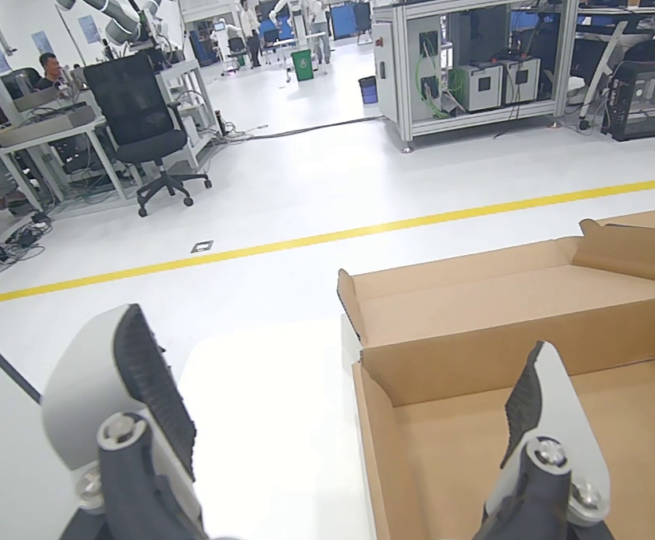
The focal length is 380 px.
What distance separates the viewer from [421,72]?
9.873 feet

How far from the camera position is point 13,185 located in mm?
3847

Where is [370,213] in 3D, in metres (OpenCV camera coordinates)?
(0.264, -0.347, 2.420)

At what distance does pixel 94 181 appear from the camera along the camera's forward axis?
4050 millimetres

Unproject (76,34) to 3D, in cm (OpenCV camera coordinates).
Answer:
(-264.3, -248.2, 423.1)

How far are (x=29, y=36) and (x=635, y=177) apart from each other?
5807 millimetres

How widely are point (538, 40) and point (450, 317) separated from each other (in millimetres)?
3767

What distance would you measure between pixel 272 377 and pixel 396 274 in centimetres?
25.5

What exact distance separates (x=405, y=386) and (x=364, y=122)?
394.7 cm

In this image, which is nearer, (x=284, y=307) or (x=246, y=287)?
(x=284, y=307)

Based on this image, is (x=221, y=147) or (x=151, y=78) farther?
(x=221, y=147)

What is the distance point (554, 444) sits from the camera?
0.07m

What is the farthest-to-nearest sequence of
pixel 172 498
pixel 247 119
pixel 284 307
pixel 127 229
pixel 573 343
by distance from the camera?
pixel 247 119 > pixel 127 229 > pixel 284 307 > pixel 573 343 > pixel 172 498

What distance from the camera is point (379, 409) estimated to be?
0.30 m

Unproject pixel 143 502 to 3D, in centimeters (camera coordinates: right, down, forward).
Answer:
(-3.4, 4.2, 6.4)

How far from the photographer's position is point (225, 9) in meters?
5.98

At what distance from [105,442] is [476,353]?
32.2 centimetres

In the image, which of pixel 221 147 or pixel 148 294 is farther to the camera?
pixel 221 147

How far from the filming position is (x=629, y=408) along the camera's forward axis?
0.985ft

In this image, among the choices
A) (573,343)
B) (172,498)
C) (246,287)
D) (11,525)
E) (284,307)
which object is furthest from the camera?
(246,287)

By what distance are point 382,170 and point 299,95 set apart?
2.79 m

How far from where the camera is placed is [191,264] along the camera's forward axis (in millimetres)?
2315

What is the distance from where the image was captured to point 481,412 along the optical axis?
1.069 ft
